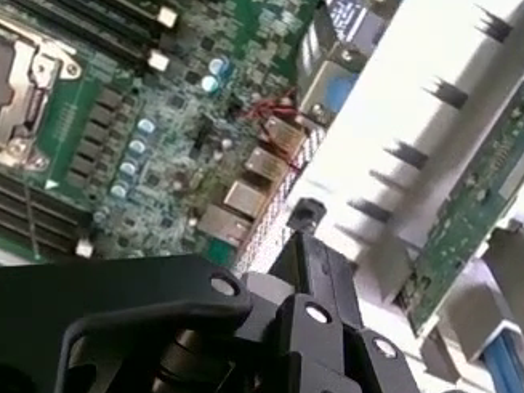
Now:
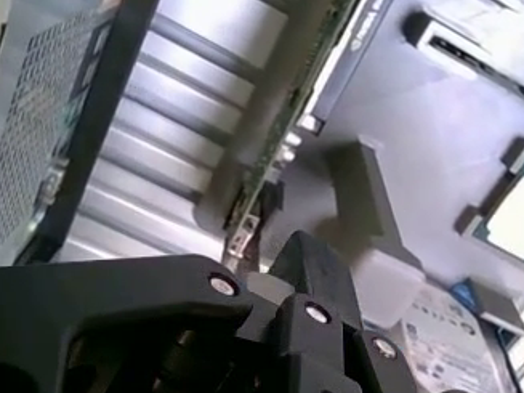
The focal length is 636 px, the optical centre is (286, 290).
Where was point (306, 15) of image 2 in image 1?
[477, 110]
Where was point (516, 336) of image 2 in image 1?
out of view
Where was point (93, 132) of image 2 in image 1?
hidden
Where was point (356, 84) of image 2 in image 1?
hidden
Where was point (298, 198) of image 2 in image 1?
hidden
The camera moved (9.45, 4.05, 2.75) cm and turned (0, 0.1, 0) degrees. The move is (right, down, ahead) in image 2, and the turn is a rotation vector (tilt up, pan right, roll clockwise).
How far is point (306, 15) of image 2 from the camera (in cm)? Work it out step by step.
Match in image 1: (477, 110)
Lens distortion: small
Corrected for the turn = (477, 110) rotated by (0, -0.1, 0) degrees = (476, 110)
Parallax in x = 476 - 306 = 170 px
Pixels from centre = 476 - 286 = 190 px
Depth = (focal length * move right - pixels from centre * move ahead) / parallax = (636 * 9.45 - 190 * 2.75) / 170 = (6010.2 - 522.5) / 170 = 5487.7 / 170 = 32.3 cm
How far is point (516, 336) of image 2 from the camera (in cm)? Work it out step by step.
Match in image 1: out of view, so can't triangulate
Depth by eye: about 37.3 cm
